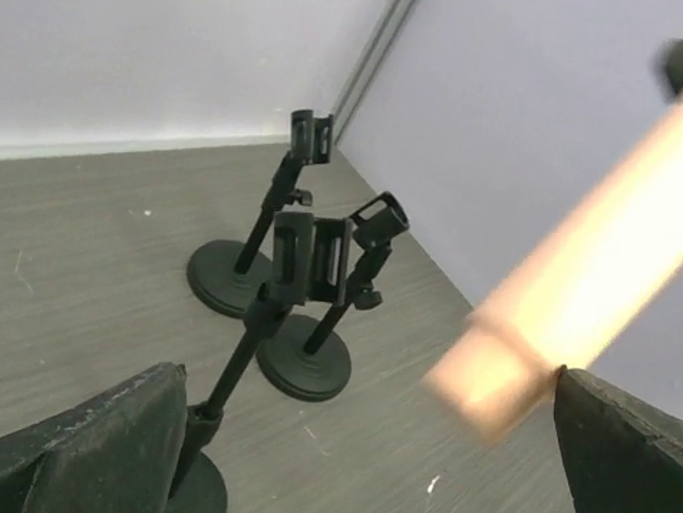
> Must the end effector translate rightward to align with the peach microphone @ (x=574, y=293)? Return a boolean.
true
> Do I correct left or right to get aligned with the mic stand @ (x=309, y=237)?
left
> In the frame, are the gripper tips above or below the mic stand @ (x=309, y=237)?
below
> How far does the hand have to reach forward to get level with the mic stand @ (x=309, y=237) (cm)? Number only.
14.7
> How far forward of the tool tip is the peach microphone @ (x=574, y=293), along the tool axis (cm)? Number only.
2.1
